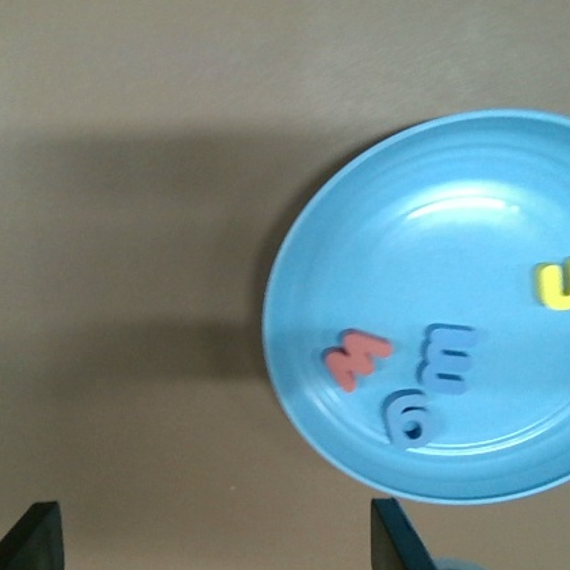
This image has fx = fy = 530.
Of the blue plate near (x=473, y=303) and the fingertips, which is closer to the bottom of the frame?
The fingertips.
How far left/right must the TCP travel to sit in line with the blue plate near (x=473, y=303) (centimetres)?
12.4 cm right.
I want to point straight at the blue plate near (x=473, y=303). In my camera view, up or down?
Up.
